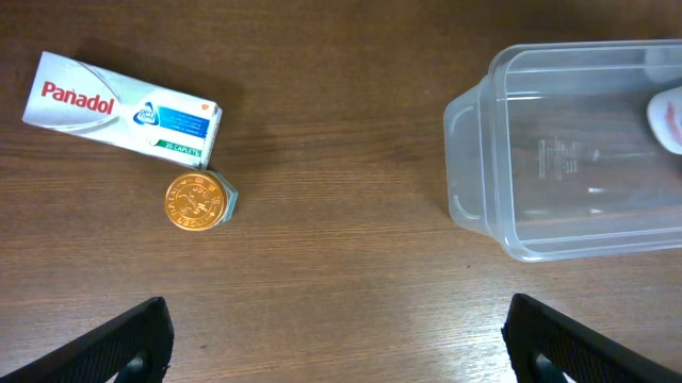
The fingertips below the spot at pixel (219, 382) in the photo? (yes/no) No.
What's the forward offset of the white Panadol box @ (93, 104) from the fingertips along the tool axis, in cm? To be level with the white Panadol box @ (93, 104), the gripper must still advance 17.1 cm.
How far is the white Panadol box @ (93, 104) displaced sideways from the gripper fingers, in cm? Seen from the wrist camera, the white Panadol box @ (93, 104) is offset from the fingertips by 17.4 cm to the left.
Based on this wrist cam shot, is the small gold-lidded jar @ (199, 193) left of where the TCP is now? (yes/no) yes
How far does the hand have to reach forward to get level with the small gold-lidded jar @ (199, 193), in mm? In the gripper's forward direction, the gap from the tips to the small gold-lidded jar @ (199, 193) measures 133 mm.
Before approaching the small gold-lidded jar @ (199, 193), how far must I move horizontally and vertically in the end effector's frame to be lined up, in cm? The in-plane displacement from the gripper axis to the small gold-lidded jar @ (199, 193) amounts to 9.3 cm to the left and 2.8 cm down.
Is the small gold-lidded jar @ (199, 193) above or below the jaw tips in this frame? The small gold-lidded jar @ (199, 193) appears above the jaw tips in the frame.
